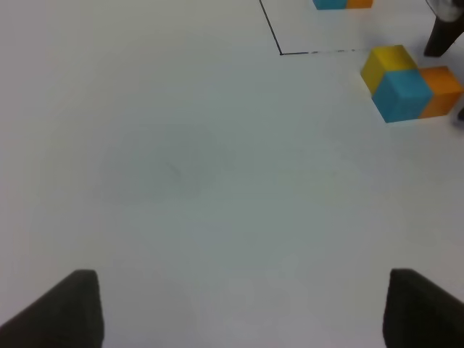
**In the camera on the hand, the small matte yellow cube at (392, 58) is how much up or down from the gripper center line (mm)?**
5 millimeters up

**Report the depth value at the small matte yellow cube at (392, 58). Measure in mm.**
~486 millimeters

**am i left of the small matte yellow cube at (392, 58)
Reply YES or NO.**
YES

